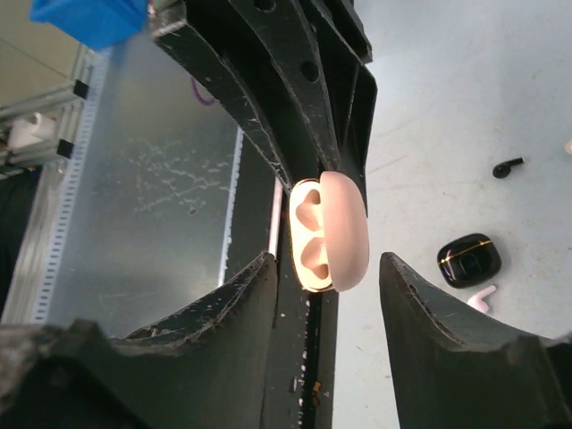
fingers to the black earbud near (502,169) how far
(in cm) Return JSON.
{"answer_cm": 28.4}

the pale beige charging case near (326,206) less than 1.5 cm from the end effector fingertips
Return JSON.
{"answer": false}

